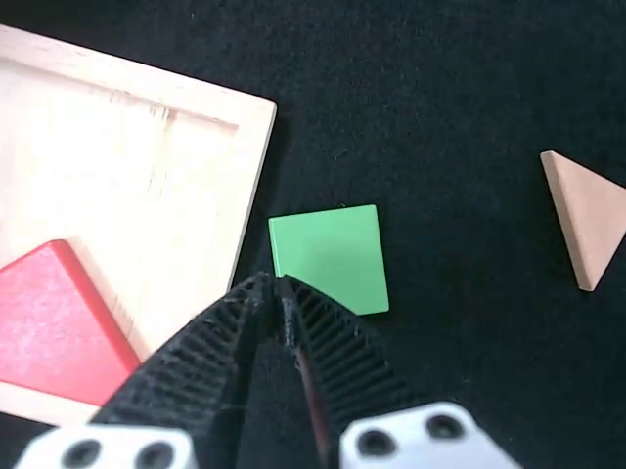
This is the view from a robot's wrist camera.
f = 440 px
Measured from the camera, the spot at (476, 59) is 6.2 in away.
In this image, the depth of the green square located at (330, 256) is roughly 5.8 in.
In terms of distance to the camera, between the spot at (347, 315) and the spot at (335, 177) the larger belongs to the spot at (335, 177).
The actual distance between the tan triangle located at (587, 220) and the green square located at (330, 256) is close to 3.6 in.
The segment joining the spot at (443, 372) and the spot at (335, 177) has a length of 3.1 in.
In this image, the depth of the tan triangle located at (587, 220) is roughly 6.1 in.
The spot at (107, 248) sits 6.0 in from the camera.
